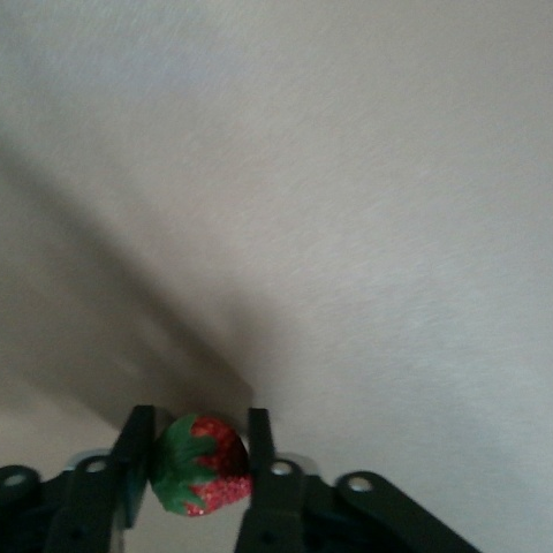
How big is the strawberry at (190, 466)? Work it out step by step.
True size ≈ 3.2 cm
Edges: (150, 484), (243, 444)
Size in the image = √((243 - 150)² + (484 - 444)²) = 101 px
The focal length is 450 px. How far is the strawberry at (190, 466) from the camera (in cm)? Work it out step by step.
Depth = focal length · true size / size in the image = 450 · 3.2 / 101 = 14.3 cm
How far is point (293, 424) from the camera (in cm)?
15.8
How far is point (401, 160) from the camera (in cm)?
13.7
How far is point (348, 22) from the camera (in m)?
0.128
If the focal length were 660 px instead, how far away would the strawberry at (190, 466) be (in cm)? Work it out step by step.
Depth = focal length · true size / size in the image = 660 · 3.2 / 101 = 20.9 cm
